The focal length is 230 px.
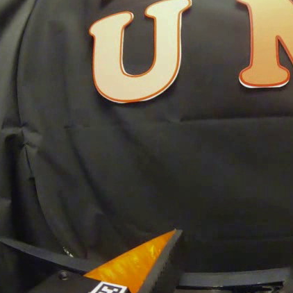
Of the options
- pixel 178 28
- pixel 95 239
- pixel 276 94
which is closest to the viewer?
pixel 276 94

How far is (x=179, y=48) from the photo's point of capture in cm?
53.1

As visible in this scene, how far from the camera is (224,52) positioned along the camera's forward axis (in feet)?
1.59

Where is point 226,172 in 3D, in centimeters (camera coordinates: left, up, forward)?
(-19.7, -7.6, 53.8)

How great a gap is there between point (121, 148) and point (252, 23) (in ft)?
1.71

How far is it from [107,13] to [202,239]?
0.86 metres

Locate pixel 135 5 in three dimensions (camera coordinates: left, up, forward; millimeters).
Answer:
(87, 483, 586)

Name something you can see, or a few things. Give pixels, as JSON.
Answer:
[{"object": "dark curved band", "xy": [235, 279]}]

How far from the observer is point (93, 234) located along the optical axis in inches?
31.94

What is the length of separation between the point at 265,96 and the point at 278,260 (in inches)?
21.97

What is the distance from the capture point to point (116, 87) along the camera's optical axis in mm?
631

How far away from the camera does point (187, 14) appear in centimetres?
51.4

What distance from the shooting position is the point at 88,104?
70.0 centimetres

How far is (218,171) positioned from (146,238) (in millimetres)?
381

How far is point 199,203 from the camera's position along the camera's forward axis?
59.0cm

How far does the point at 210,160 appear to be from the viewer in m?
0.55

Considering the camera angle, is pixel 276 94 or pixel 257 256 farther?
pixel 257 256
